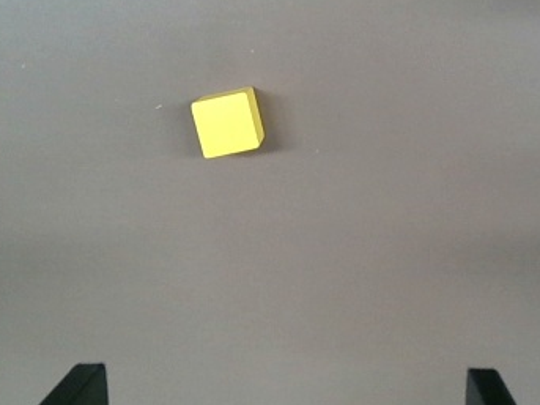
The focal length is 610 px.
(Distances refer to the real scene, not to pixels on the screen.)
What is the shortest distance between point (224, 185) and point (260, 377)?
0.688 feet

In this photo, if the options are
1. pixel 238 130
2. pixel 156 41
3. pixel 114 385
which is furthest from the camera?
pixel 114 385

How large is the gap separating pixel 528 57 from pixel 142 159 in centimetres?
37.5

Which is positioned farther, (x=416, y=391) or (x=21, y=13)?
(x=416, y=391)

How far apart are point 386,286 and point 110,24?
1.187 ft

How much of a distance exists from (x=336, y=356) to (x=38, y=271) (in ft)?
1.032

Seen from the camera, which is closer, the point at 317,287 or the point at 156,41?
the point at 156,41

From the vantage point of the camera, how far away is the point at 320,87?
0.558 meters

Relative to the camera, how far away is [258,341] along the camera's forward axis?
641 mm

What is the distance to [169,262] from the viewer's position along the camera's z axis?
2.058 feet

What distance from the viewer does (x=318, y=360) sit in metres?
0.639

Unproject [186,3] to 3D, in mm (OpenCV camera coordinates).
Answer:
(-75, -180, 551)

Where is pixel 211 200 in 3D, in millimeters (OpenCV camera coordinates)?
(-55, -2, 603)

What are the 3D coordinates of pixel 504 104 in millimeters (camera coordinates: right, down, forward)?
(217, -90, 541)

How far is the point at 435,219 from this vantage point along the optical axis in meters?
0.581

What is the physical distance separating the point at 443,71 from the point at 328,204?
16.6 centimetres

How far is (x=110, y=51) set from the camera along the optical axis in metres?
0.572

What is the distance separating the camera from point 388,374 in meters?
0.635

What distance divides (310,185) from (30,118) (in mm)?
274

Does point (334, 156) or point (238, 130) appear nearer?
point (238, 130)

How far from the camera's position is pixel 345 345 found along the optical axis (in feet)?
2.071

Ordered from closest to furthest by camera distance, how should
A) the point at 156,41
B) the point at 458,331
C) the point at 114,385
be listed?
the point at 156,41 → the point at 458,331 → the point at 114,385

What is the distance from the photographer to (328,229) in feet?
1.959
